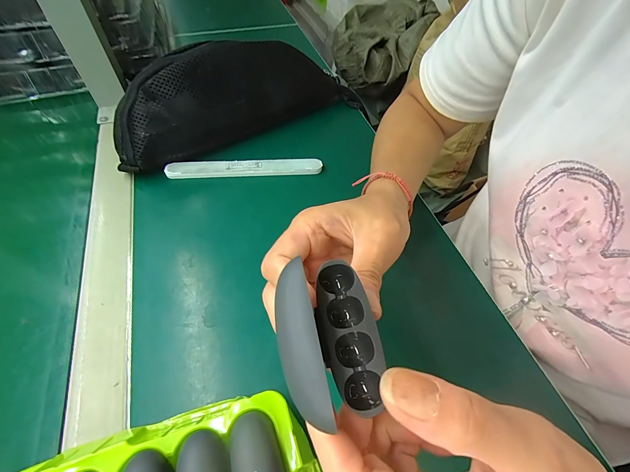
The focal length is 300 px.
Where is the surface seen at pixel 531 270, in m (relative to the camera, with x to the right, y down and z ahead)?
(0.176, 0.028, 0.245)

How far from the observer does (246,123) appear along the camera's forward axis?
36.9cm

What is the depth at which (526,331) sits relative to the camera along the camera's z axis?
26.7 centimetres

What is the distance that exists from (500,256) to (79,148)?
61.7cm

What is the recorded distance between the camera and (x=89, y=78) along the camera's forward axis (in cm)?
36.9

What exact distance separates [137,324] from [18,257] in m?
0.527

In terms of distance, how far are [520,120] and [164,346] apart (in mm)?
322

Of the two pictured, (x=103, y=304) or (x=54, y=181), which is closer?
(x=103, y=304)

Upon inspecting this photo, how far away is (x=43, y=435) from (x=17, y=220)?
1.688 ft

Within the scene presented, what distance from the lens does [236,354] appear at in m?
0.232

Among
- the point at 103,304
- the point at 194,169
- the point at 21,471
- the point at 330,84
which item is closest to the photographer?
the point at 21,471

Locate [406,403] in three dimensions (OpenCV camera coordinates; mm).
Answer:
(30, 54, 98)

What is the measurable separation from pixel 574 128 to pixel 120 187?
1.322 ft

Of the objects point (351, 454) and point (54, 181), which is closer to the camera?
point (351, 454)

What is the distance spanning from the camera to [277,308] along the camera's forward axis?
0.126 m

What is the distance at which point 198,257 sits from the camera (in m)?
0.281

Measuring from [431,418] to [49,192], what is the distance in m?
0.686

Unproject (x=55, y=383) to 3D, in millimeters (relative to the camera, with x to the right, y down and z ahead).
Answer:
(-188, 107, 218)

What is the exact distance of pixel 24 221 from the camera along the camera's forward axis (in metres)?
0.545

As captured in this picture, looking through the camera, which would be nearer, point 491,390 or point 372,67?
point 491,390

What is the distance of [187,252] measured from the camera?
28.5 cm

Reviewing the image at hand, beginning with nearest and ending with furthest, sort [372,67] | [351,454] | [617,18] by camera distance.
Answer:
1. [351,454]
2. [617,18]
3. [372,67]

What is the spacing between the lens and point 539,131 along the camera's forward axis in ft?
0.681
